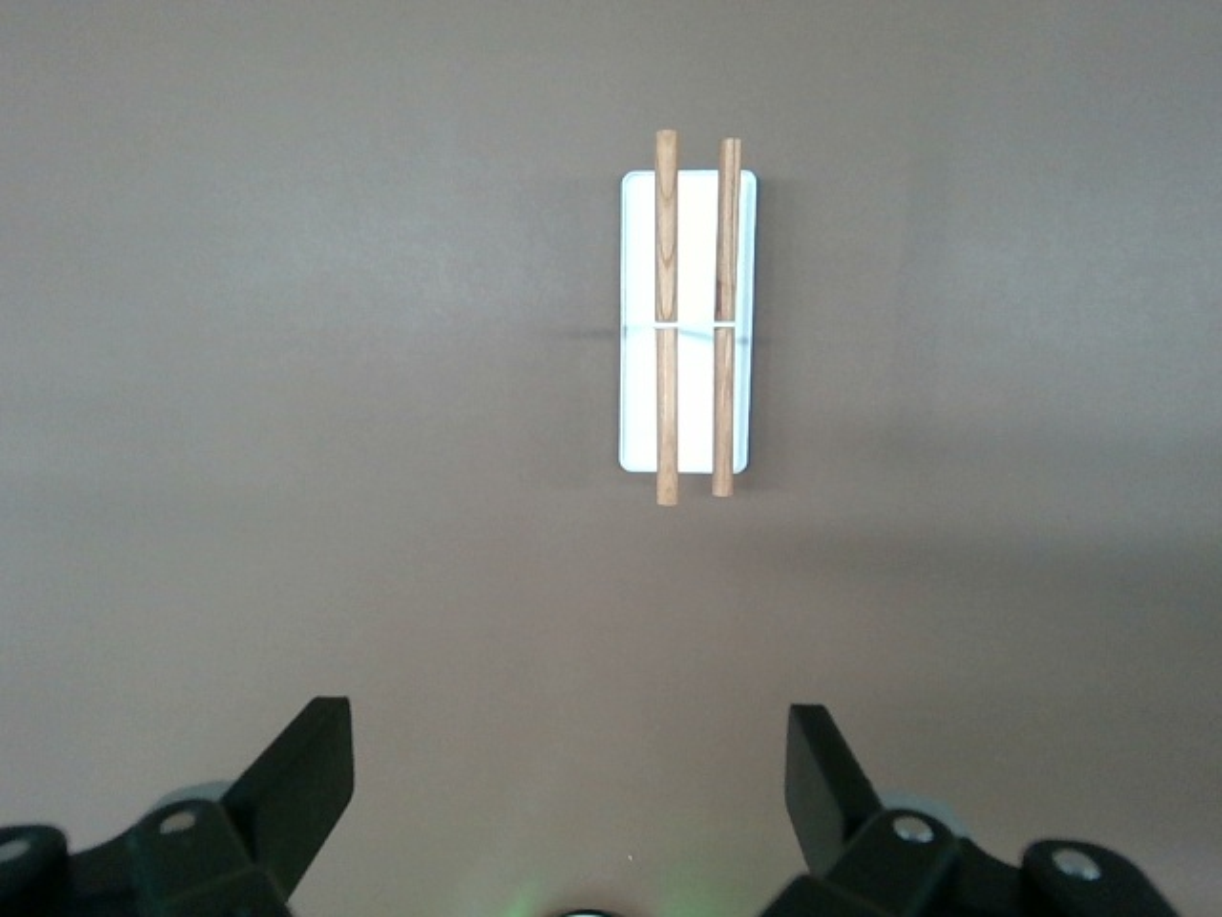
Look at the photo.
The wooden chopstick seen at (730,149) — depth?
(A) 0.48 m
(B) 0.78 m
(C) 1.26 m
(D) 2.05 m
A
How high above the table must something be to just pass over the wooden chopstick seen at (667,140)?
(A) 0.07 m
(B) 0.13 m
B
